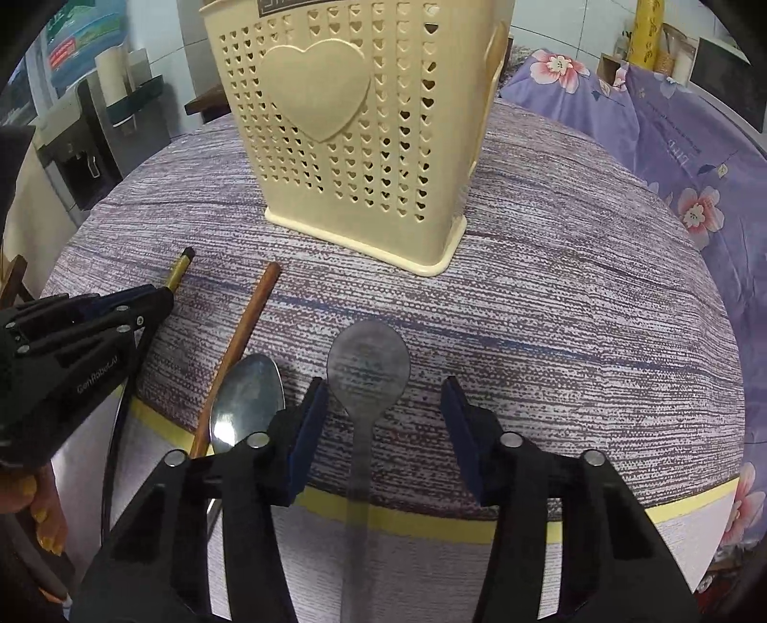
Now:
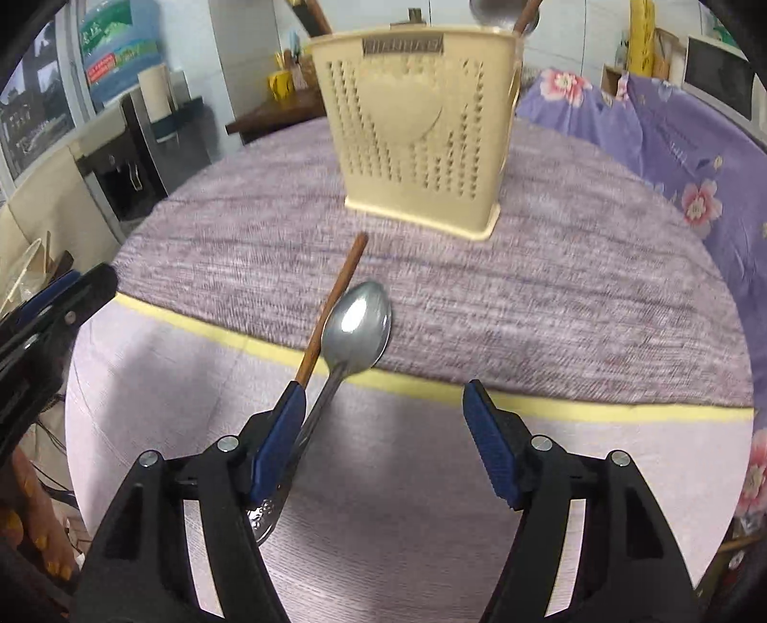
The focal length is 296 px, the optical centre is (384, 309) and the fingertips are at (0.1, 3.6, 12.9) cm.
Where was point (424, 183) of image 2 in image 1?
[351, 196]
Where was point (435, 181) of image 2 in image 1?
[367, 194]
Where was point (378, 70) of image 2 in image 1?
[279, 37]
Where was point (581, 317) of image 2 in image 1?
[560, 398]
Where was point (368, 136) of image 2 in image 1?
[276, 130]
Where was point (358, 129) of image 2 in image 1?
[263, 120]
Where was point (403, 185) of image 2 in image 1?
[327, 197]
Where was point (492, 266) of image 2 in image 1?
[443, 317]
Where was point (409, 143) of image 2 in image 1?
[327, 139]
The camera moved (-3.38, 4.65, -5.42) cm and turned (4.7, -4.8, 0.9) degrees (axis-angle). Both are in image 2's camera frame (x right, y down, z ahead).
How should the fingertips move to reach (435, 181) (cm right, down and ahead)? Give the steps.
In image 1: (367, 194)
Lens distortion: too large to triangulate
Depth by eye ≈ 19.5 cm
Right of the camera ≈ 3.6 cm
Down from the camera ≈ -9.1 cm
From the fingertips = (right, down, depth) - fingertips = (3.6, -9.1, 19.5) - (0.1, 3.6, 12.9) = (3.5, -12.7, 6.6) cm
If I closed now, would that point be between the fingertips? no
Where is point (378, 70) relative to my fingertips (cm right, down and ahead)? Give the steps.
In image 1: (279, 37)
Lens distortion: too large to triangulate
Depth by eye ≈ 14.1 cm
Right of the camera ≈ -0.4 cm
Down from the camera ≈ -15.0 cm
From the fingertips = (right, down, depth) - fingertips = (-0.4, -15.0, 14.1) - (0.1, 3.6, 12.9) = (-0.5, -18.6, 1.2) cm
If I closed now, would that point be between the fingertips? no
